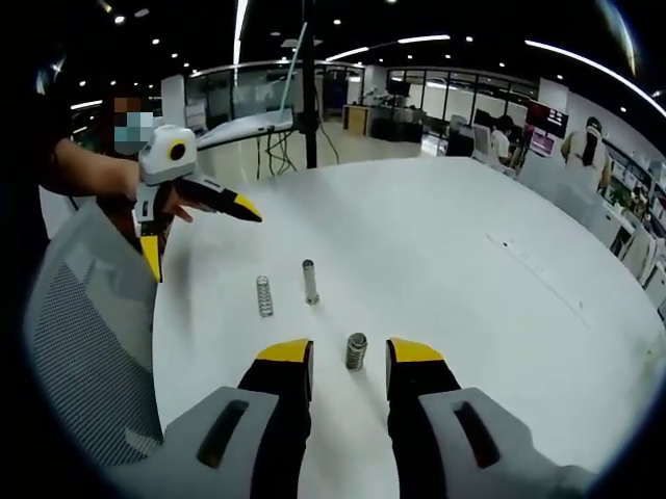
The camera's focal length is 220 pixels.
Find the depth of the spot at pixel <438, 74>. Answer in m. Digits only.
Answer:
4.06
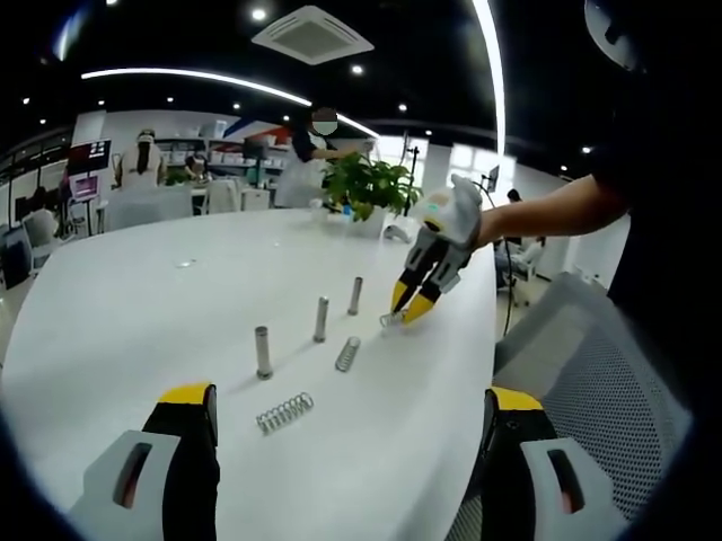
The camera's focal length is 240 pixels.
Find the depth of the spot at pixel <274, 116>. Answer in m. Digits only.
Answer:
4.21
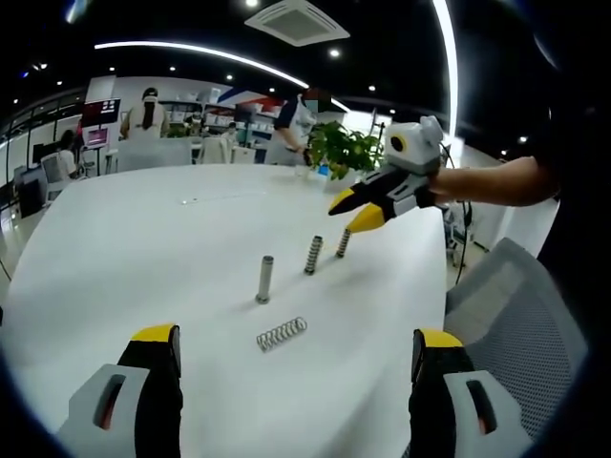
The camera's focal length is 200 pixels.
Find the depth of the spot at pixel <221, 396>. Answer in m. Digits only.
Answer:
0.11
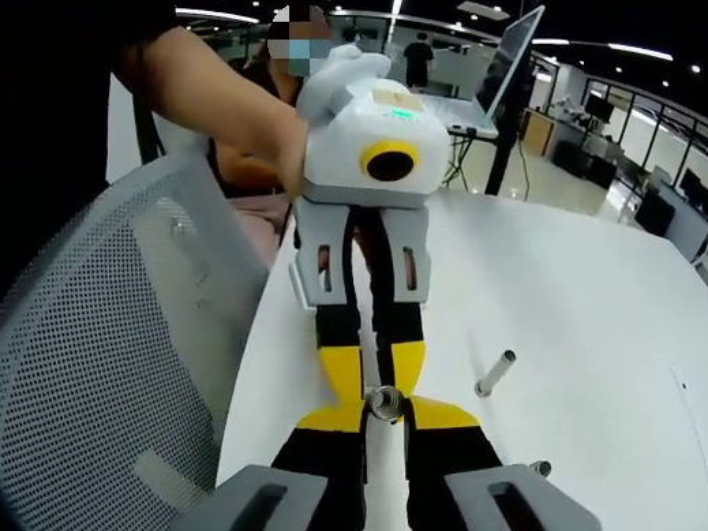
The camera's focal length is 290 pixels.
Find the depth of the spot at pixel <191, 481>. Answer in m. Digits only.
Answer:
0.16
